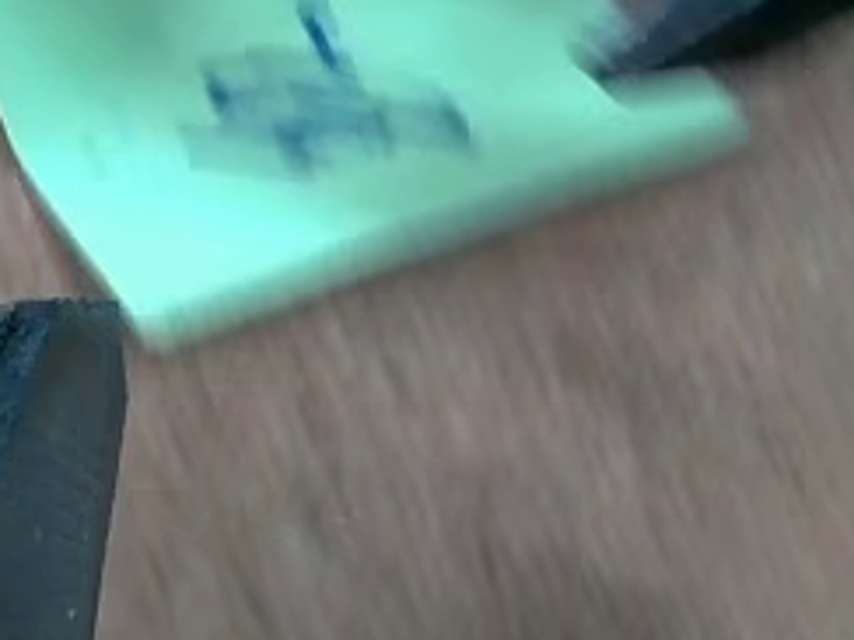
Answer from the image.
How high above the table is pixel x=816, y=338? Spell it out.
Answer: zero centimetres
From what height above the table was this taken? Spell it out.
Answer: eleven centimetres
